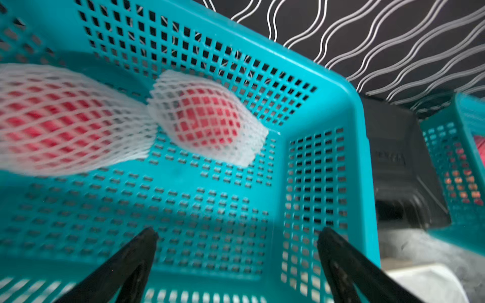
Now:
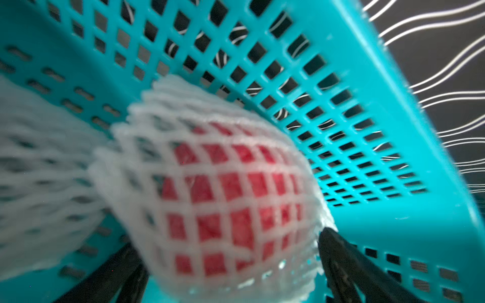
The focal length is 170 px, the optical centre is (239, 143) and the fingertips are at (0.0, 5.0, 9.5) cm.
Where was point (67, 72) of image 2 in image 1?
[127, 87]
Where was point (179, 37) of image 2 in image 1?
[165, 54]
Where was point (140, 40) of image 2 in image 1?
[151, 61]
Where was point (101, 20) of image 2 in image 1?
[135, 59]
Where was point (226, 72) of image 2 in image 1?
[188, 61]
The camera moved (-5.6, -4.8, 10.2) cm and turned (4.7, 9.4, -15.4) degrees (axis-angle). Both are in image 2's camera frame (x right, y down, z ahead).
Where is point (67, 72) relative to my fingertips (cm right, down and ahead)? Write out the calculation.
Match in image 1: (127, 87)
Lens distortion: small
Corrected for the turn = (127, 87) rotated by (-4.7, -9.4, 15.4) degrees = (107, 62)
Shift in x = 107 - 67 = 40 px
Pixels from centre = 107 - 239 = -132 px
Depth = (focal length * move right - pixels from centre * move ahead) / shift = (170 * (-5.6) - (-132) * 10.2) / 40 = (-952 - (-1346.4)) / 40 = 394.4 / 40 = 9.9 cm
Right of the camera ≈ -10.0 cm
Down from the camera ≈ -3.9 cm
Offset = (right, down, depth) - fingertips = (-10.0, -3.9, 9.9) - (0.0, 5.0, 9.5) = (-10.0, -8.9, 0.4) cm
Between the fingers? no
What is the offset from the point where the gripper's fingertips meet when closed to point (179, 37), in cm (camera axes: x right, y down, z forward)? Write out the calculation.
Match in image 1: (165, 54)
Lens distortion: small, but non-square pixels can throw off triangulation
Estimated depth ≈ 8.1 cm
Right of the camera ≈ -2.8 cm
Down from the camera ≈ -4.7 cm
Offset = (right, down, depth) - fingertips = (-2.8, -4.7, 8.1) - (0.0, 5.0, 9.5) = (-2.8, -9.7, -1.4) cm
Between the fingers? no
